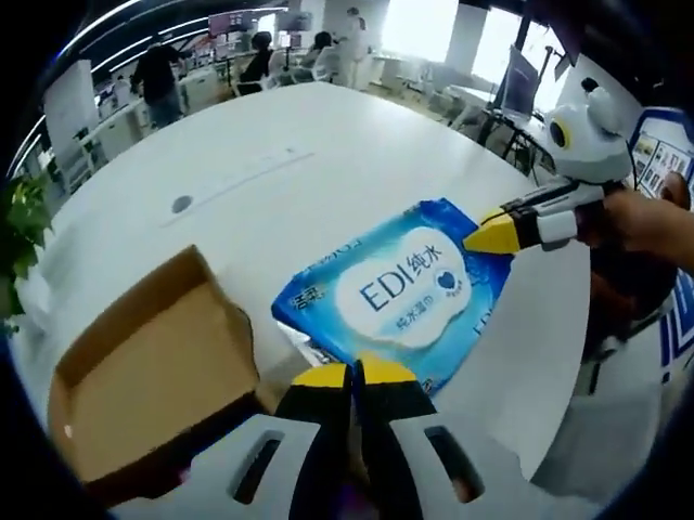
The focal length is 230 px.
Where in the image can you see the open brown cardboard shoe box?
(141, 395)

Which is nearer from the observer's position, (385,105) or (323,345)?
(323,345)

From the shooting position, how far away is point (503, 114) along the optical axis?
0.476m

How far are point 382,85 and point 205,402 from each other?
492.9 centimetres

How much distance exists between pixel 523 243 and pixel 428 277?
0.081 metres

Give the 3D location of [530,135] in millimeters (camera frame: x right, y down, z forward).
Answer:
(494, -344, 433)

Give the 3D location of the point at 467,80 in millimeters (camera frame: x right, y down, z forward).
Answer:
(2000, -3155, 2781)

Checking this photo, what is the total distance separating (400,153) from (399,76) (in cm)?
438.2

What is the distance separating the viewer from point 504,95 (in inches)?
17.28

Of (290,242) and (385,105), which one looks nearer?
(290,242)

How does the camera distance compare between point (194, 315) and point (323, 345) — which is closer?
point (323, 345)

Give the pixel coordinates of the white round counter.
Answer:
[325,141]

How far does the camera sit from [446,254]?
17.1 centimetres

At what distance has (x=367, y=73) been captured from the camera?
287.9 centimetres

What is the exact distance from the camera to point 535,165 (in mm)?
1198

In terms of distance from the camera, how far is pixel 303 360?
180mm

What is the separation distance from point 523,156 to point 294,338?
235.2cm

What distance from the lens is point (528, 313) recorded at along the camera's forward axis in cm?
22.7

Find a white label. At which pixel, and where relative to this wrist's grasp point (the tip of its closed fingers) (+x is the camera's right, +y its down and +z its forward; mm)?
(396, 293), offset (29, -28, 22)

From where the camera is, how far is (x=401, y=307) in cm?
14.2
